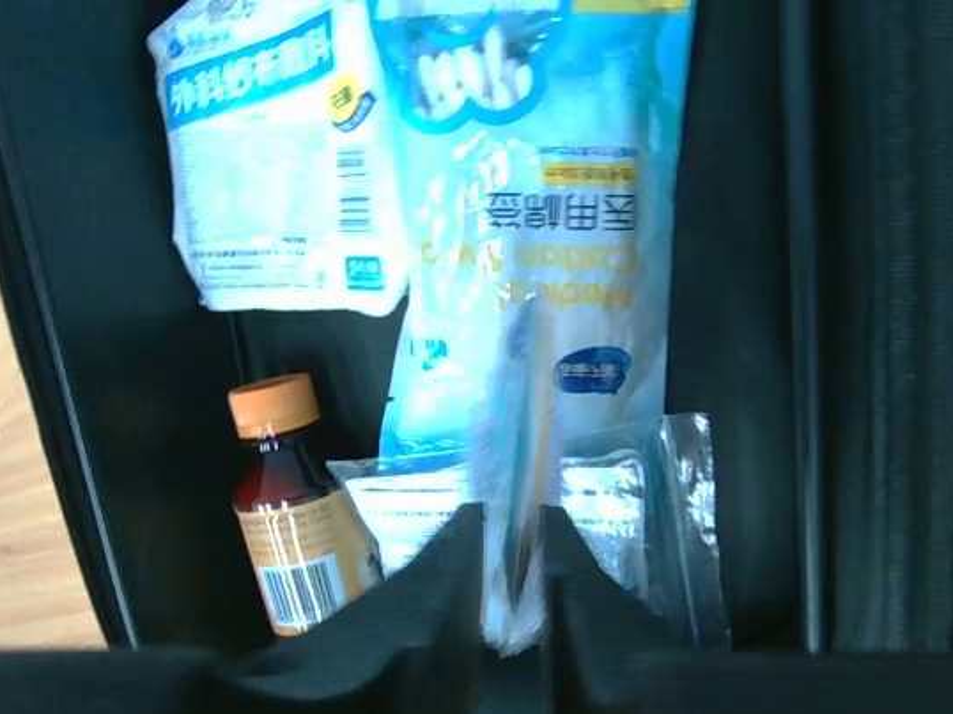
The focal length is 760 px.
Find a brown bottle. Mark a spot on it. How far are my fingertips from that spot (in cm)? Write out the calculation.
Where the fingertips would meet: at (511, 521), depth ≈ 14.9 cm
Brown bottle: at (293, 514), depth ≈ 25.7 cm
Forward = object depth − fingertip depth = 25.7 − 14.9 = 10.8 cm
Right of the fingertips ≈ -7.8 cm
Down from the fingertips ≈ 1.2 cm
Distance = √(forward² + right² + down²) = √(10.8² + (-7.8)² + 1.2²) = 13.4 cm
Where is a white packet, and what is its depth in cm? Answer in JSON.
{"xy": [277, 162], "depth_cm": 24.2}
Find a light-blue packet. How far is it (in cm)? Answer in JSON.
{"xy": [560, 232], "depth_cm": 21.4}
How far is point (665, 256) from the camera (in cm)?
22.1
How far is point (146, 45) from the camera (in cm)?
25.2
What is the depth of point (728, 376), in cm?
23.2
